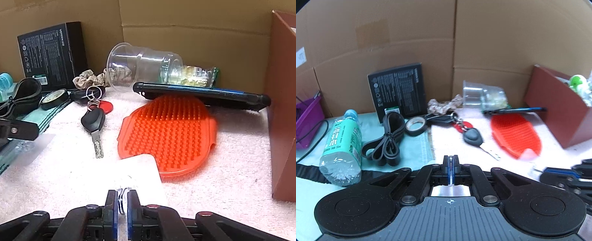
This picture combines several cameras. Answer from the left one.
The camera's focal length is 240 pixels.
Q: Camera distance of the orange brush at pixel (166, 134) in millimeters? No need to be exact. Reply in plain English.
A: Somewhere near 211 mm.
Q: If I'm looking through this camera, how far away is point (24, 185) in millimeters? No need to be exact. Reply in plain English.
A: Close to 190 mm.
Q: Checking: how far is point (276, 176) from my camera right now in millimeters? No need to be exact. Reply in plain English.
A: Roughly 156 mm.
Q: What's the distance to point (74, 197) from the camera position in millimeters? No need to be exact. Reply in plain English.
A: 174 mm from the camera.
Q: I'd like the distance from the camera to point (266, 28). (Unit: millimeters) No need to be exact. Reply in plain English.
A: I'd estimate 215 mm.
